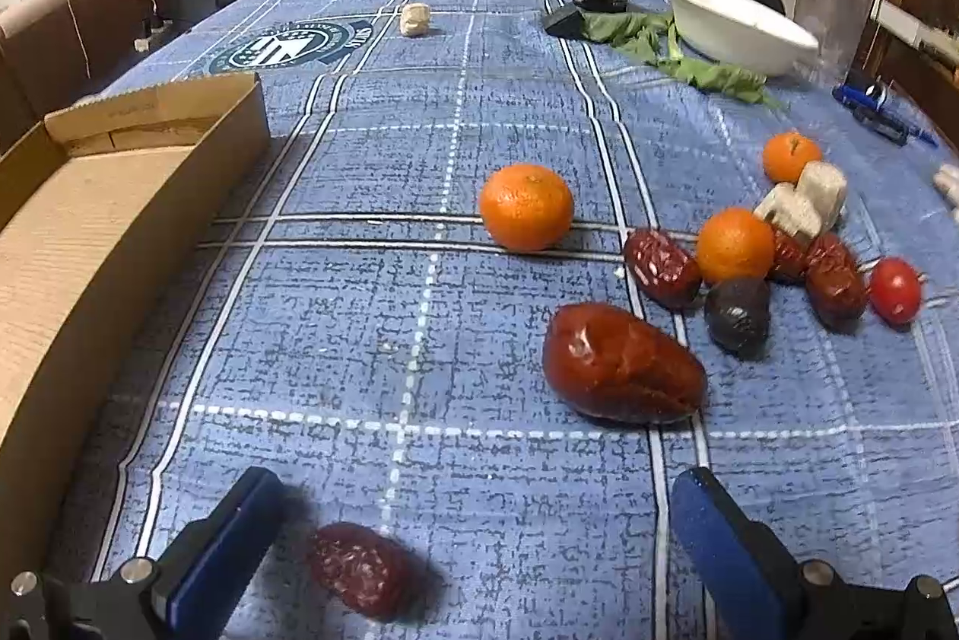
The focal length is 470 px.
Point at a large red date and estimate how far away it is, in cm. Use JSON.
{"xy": [620, 364], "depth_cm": 10.8}
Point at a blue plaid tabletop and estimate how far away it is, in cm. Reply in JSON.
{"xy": [408, 131], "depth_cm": 20.9}
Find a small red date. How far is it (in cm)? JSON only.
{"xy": [362, 570], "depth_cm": 8.9}
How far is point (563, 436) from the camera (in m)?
0.123
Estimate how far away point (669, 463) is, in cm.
11.7
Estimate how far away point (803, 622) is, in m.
0.050
